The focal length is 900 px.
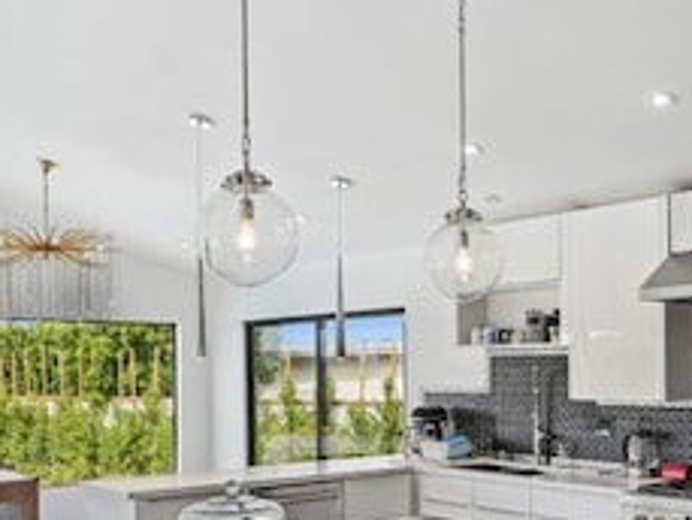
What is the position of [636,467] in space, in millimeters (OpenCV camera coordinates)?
(1577, 1122, 4651)

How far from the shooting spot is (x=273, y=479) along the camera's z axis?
15.7ft

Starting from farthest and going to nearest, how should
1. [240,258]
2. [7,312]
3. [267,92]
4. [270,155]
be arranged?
[7,312], [270,155], [267,92], [240,258]

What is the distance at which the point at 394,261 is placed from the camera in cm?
662

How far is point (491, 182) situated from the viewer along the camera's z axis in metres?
5.12

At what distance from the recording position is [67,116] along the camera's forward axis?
556cm

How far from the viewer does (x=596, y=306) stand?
4.69 meters

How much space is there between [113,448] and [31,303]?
1.42 metres

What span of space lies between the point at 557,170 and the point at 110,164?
9.72 feet

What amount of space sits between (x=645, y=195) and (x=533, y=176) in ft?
2.05

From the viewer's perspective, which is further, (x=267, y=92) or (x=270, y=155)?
(x=270, y=155)

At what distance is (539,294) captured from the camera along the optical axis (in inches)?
216

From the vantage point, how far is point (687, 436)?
458 cm

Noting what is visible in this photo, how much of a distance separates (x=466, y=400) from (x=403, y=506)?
98cm

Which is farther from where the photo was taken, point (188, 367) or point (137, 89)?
point (188, 367)

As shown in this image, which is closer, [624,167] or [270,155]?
[624,167]

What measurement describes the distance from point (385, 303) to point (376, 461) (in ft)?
4.41

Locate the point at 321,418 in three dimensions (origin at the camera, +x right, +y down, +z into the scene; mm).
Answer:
(-176, 1304, 7332)

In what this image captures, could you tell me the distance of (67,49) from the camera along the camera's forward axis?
4.66 metres

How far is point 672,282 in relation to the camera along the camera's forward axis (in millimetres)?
4094

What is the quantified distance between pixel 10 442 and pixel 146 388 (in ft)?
3.98

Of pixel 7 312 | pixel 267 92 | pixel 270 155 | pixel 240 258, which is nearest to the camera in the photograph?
pixel 240 258

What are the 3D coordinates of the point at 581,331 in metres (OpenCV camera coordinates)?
(1.28, 0.39, 4.75)
